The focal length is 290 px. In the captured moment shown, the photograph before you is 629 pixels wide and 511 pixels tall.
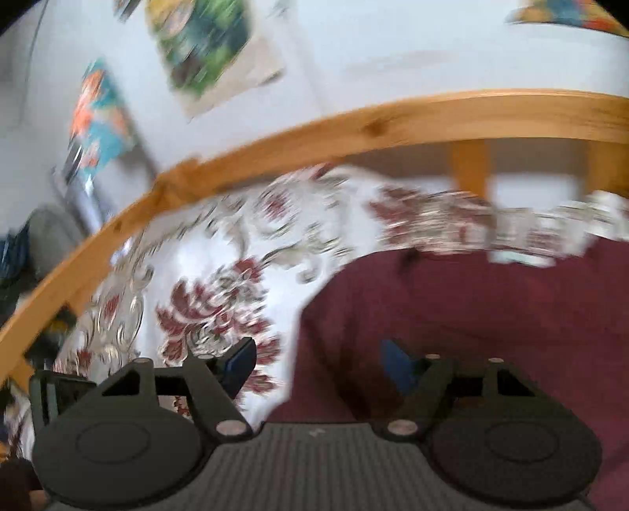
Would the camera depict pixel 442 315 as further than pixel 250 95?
No

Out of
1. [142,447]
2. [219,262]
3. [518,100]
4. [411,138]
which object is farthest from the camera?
[219,262]

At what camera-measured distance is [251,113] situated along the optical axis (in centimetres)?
44.3

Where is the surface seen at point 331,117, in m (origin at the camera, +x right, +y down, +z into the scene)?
(0.018, -0.197, 0.334)

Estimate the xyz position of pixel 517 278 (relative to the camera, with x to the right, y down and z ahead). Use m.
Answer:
(0.171, 0.005, 0.207)

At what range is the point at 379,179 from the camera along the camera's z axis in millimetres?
354

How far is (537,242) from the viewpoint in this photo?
22.9 cm

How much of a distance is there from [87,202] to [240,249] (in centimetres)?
108.8

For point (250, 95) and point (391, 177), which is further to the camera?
point (250, 95)

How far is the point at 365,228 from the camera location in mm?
335

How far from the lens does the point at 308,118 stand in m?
0.411

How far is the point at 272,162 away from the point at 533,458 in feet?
1.440

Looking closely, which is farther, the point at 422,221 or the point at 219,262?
the point at 219,262

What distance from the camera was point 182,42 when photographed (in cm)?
37.7

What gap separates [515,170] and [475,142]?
6.6cm

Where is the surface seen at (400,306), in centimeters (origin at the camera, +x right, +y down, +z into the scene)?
(7.3, 3.0, 25.3)

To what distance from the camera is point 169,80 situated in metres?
0.449

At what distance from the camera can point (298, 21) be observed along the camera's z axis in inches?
11.98

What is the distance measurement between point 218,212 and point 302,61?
10.18 inches

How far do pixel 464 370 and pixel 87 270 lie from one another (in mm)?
570

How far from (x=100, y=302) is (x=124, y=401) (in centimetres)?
39.1

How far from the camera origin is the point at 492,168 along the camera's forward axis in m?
0.291

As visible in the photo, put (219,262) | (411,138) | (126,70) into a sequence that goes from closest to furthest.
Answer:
(411,138), (219,262), (126,70)
